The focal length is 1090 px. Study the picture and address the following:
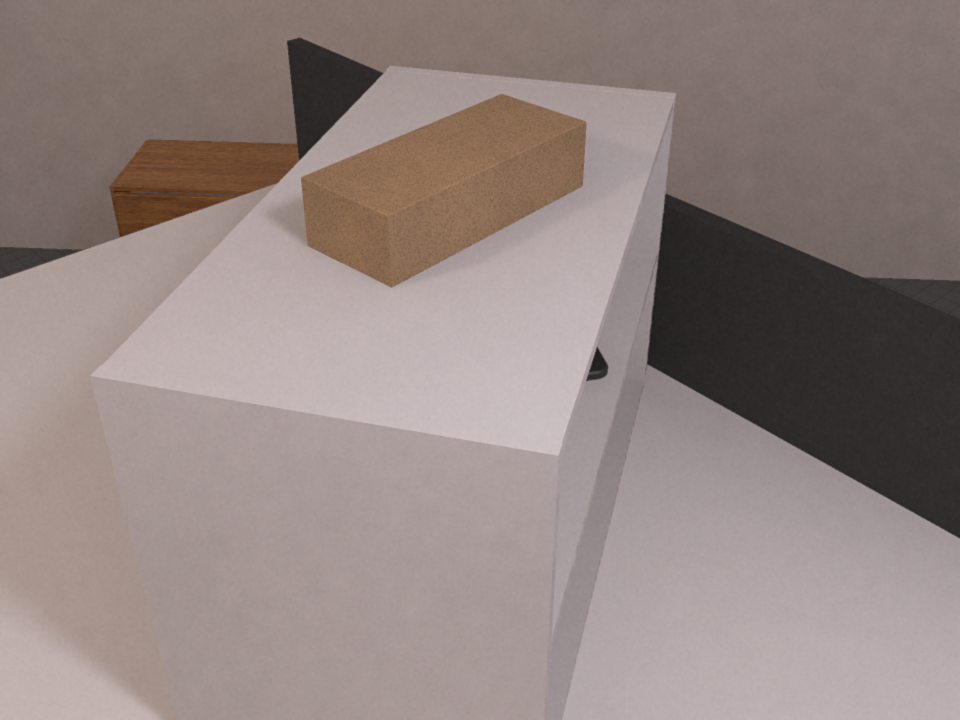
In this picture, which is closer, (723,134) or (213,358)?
(213,358)

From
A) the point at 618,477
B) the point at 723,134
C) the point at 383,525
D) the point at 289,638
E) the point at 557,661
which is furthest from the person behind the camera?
the point at 723,134

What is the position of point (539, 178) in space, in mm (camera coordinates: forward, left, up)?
(718, -39, 120)

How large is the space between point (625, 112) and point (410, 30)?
1.725 meters

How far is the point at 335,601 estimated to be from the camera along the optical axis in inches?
24.56

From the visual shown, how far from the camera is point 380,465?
554 mm

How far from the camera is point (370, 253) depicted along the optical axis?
2.123 feet

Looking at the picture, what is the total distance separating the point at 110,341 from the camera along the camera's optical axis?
1139 mm

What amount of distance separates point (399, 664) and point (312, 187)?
0.290 m

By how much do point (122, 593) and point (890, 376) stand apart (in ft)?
2.098

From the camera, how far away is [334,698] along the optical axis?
676mm

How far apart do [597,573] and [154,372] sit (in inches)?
16.68

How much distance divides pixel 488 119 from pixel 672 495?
384 millimetres

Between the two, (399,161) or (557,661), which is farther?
(557,661)

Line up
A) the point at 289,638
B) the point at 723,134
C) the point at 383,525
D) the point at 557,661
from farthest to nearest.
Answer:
the point at 723,134 > the point at 557,661 > the point at 289,638 > the point at 383,525

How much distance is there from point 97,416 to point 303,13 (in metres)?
1.674

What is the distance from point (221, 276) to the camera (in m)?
0.660

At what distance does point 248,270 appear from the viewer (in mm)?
666

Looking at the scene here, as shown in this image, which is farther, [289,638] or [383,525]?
[289,638]

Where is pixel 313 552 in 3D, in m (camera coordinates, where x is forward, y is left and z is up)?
(0.605, 0.093, -0.107)

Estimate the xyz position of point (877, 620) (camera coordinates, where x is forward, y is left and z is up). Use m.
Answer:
(0.827, -0.303, -0.198)

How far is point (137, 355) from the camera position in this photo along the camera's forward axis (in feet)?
1.936

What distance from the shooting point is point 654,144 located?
822 mm
